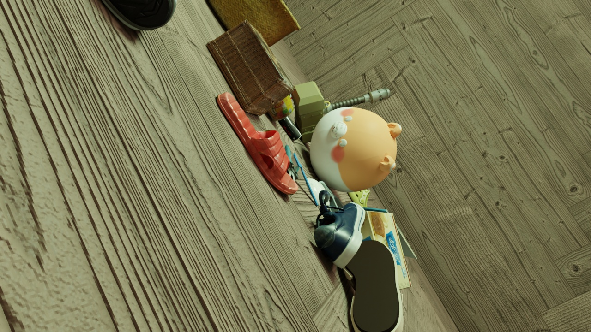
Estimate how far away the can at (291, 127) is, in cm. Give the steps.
Edges: (283, 118), (298, 139)
Real size across the view ≈ 7.7 cm
Size in the image = √((298 − 283)² + (139 − 118)²) = 26 px
Focal length ≈ 420 px
Distance from the camera = focal length × real size ÷ size in the image = 420 × 7.7 ÷ 26 = 124.4 cm
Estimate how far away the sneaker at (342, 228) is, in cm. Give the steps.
Edges: (349, 202), (340, 268)
Real size across the view ≈ 15.0 cm
Size in the image = √((349 − 340)² + (268 − 202)²) = 67 px
Distance from the camera = focal length × real size ÷ size in the image = 420 × 15.0 ÷ 67 = 94.0 cm
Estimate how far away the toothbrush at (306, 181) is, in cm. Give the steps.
Edges: (293, 153), (318, 205)
Real size across the view ≈ 14.2 cm
Size in the image = √((318 − 293)² + (205 − 153)²) = 58 px
Distance from the camera = focal length × real size ÷ size in the image = 420 × 14.2 ÷ 58 = 102.8 cm
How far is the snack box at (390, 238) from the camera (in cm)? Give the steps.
Edges: (379, 212), (400, 288)
Real size across the view ≈ 20.9 cm
Size in the image = √((400 − 379)² + (288 − 212)²) = 79 px
Distance from the camera = focal length × real size ÷ size in the image = 420 × 20.9 ÷ 79 = 111.1 cm
